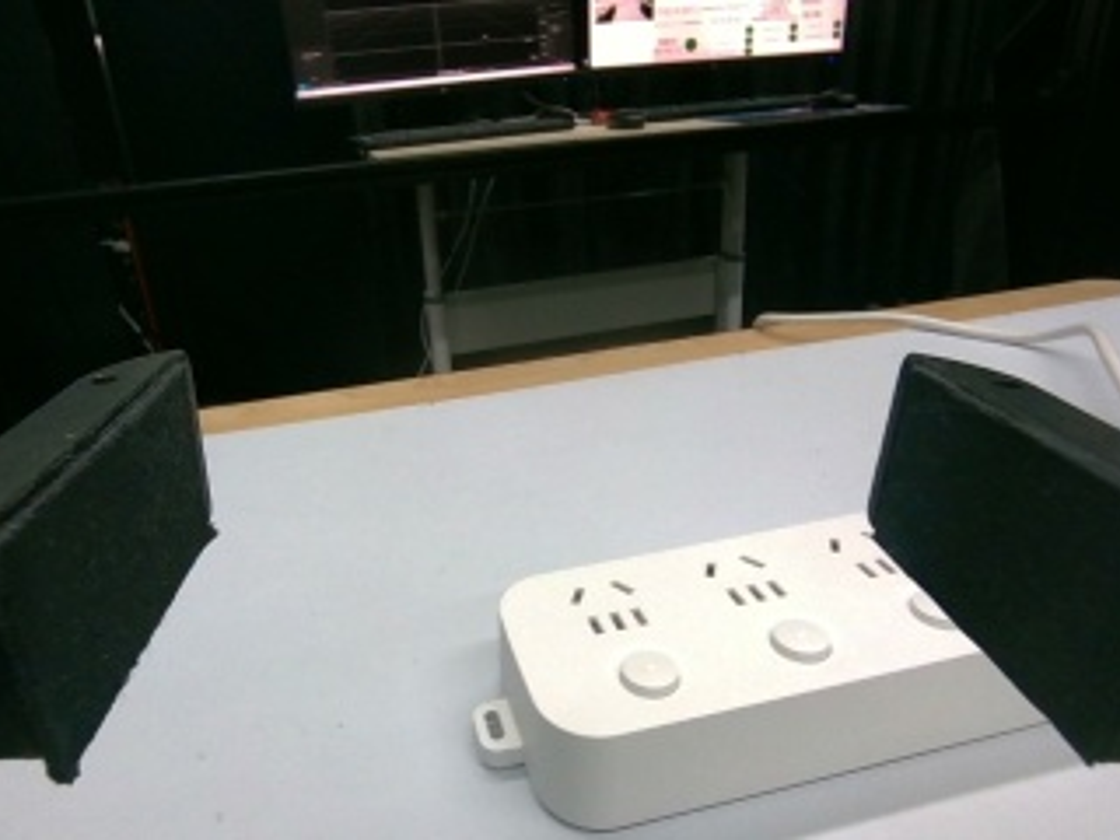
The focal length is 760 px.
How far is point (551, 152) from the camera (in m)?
1.194
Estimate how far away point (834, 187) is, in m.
2.291
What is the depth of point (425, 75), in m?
1.639
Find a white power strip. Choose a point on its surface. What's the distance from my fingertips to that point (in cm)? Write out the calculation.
Where the fingertips would meet: pixel (551, 433), depth ~ 11.2 cm
White power strip: pixel (743, 666), depth ~ 19.2 cm
Ahead = object depth - fingertip depth = 19.2 - 11.2 = 8.0 cm
Right of the fingertips ~ 5.6 cm
Down from the fingertips ~ 6.0 cm
Total distance = sqrt(ahead**2 + right**2 + down**2) = sqrt(8.0**2 + 5.6**2 + 6.0**2) = 11.5 cm
